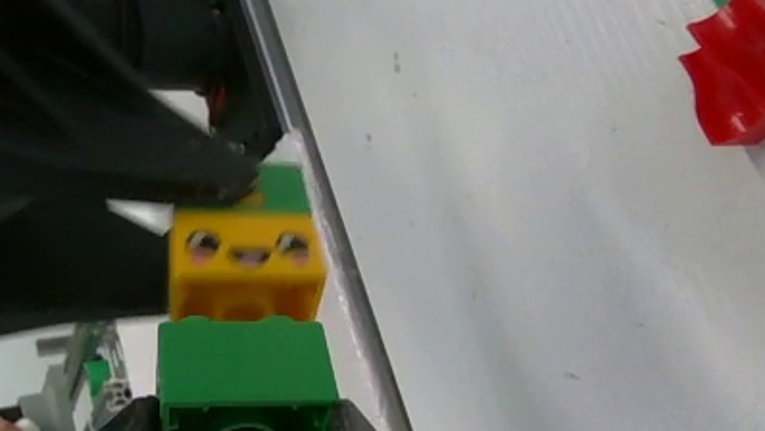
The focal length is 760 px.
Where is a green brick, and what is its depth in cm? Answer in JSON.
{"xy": [246, 383], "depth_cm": 13.3}
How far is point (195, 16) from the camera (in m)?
0.472
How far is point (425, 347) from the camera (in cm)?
35.4
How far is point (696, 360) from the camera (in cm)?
22.9
